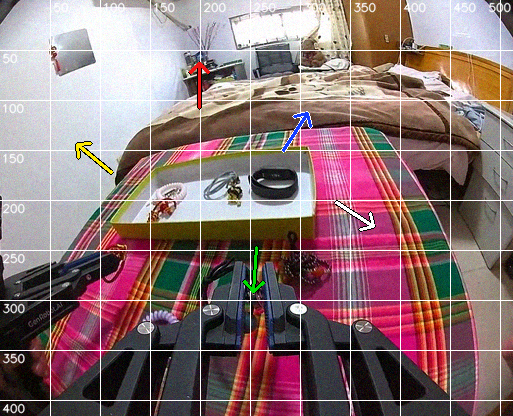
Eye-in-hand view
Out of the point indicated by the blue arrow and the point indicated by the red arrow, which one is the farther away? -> the point indicated by the red arrow
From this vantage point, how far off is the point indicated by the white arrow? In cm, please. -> 20.1 cm
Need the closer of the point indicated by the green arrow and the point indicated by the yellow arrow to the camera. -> the point indicated by the green arrow
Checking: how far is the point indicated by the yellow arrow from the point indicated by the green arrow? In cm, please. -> 166.9 cm
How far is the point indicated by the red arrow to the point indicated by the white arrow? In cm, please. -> 304.7 cm
